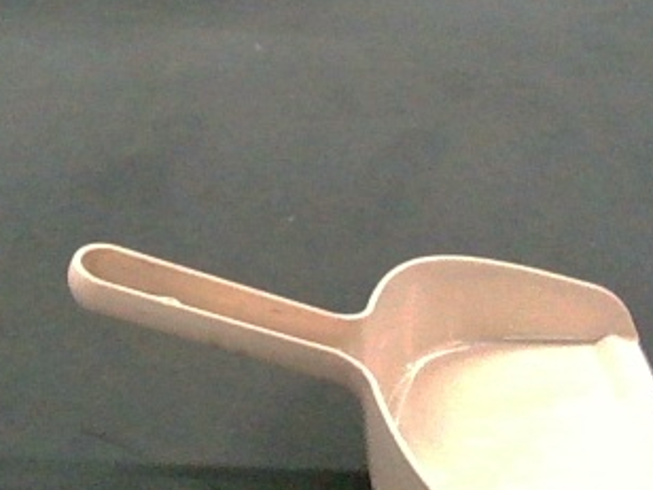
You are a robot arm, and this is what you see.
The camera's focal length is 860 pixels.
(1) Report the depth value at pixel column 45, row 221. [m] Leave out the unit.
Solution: 0.565
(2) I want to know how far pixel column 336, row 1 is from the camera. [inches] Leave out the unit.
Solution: 46.6
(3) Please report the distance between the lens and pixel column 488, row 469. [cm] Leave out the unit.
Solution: 37.8
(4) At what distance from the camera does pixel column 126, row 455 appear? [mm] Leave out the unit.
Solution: 374
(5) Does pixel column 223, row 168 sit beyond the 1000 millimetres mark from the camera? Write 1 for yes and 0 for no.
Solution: 0
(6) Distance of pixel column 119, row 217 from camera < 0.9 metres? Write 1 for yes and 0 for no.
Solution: 1
